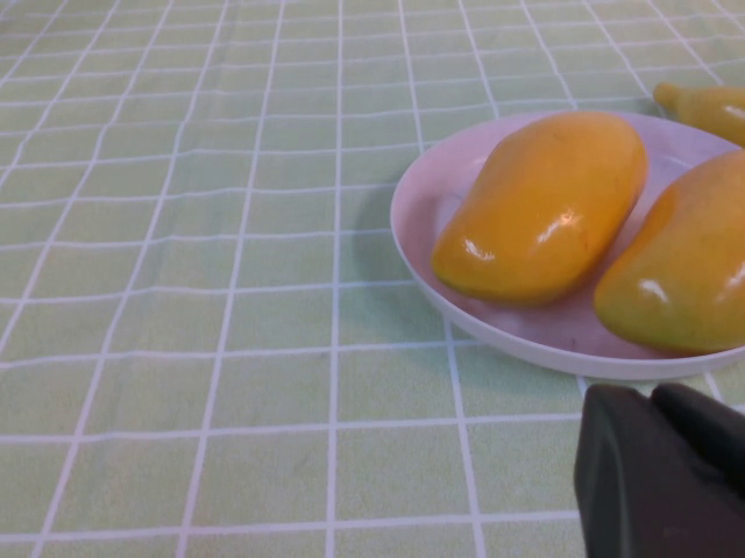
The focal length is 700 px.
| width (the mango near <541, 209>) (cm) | 6.4 |
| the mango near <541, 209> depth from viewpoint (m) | 0.277 |
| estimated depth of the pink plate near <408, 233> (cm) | 33.6 |
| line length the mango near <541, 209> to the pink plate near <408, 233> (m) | 0.077 |
